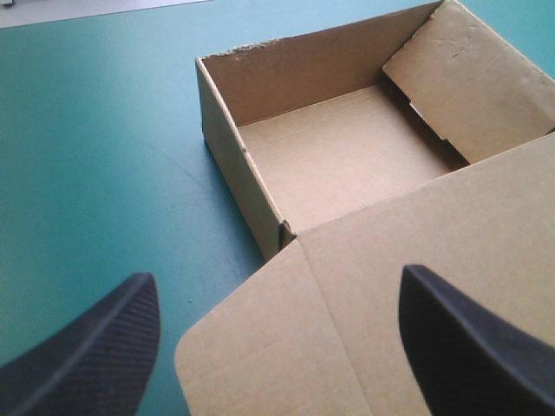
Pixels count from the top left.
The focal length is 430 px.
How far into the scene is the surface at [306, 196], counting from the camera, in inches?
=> 16.4
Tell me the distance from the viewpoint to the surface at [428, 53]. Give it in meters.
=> 0.446
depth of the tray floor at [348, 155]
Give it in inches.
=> 17.6
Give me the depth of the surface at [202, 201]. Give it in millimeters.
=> 410
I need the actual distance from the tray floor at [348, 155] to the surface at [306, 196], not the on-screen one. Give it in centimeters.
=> 7.0
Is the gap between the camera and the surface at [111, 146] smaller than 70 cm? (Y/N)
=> Y
